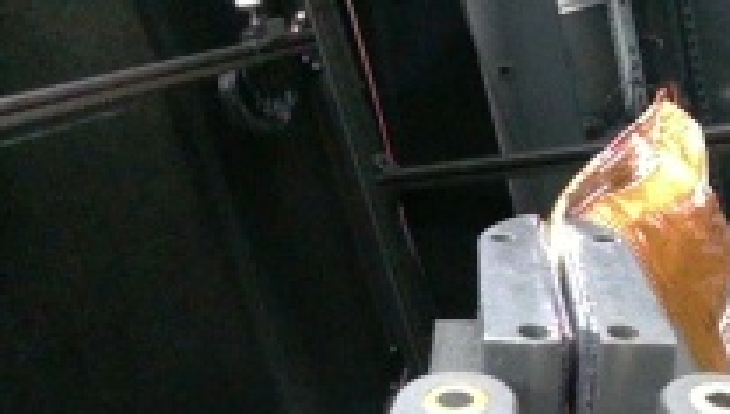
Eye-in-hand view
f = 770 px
point (x=619, y=40) range from camera ... 1.96 m
camera-to-point (x=247, y=398) distance ... 1.48 m
depth gap point (x=636, y=19) vs point (x=103, y=331) ... 0.65 m
d(point (x=622, y=321), point (x=552, y=163)) ... 1.22 m
point (x=622, y=321)/point (x=552, y=163) closer to camera ... point (x=622, y=321)
point (x=184, y=366) distance from lens ... 1.40 m
point (x=619, y=40) to point (x=247, y=398) dist ... 1.29 m
